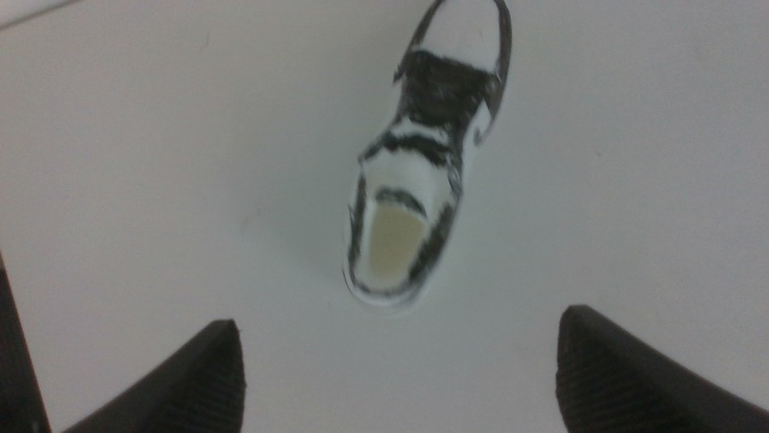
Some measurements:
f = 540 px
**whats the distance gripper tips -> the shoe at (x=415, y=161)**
~11.9 centimeters

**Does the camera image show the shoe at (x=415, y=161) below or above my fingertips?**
above

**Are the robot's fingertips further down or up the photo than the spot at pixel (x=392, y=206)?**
down

